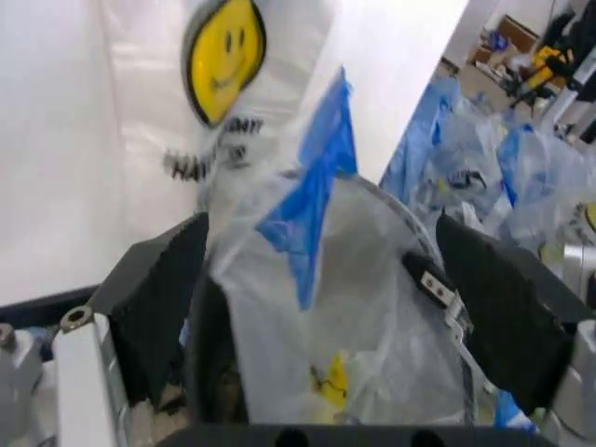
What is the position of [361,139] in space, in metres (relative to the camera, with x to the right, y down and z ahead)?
(0.143, -0.141, 0.657)

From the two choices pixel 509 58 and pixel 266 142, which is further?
pixel 509 58

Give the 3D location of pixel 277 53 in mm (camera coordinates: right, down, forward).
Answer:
(-25, -176, 409)

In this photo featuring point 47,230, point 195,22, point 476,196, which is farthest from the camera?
point 476,196

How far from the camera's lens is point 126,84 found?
1.032 ft

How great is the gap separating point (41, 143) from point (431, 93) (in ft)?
3.18

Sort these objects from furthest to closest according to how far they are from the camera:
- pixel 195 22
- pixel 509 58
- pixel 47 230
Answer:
pixel 509 58
pixel 47 230
pixel 195 22

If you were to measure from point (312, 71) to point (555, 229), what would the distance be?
2.145ft

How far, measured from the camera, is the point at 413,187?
98.2 cm

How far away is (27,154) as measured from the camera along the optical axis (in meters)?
0.34

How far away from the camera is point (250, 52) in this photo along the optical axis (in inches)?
15.31

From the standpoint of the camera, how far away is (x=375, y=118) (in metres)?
0.64

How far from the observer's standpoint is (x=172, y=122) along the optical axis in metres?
0.32

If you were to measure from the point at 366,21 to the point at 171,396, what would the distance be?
1.816 feet

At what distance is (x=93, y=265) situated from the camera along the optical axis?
1.531ft

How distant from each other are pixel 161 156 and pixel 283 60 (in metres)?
0.20

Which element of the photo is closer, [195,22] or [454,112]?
[195,22]

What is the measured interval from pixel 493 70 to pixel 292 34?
10.906ft

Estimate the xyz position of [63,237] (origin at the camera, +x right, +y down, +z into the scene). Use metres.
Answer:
(-0.326, 0.012, 0.415)

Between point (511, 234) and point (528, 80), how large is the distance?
2.87 m

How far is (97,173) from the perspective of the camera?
39.0cm

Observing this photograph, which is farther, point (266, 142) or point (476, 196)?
point (476, 196)

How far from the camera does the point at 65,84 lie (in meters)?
0.32
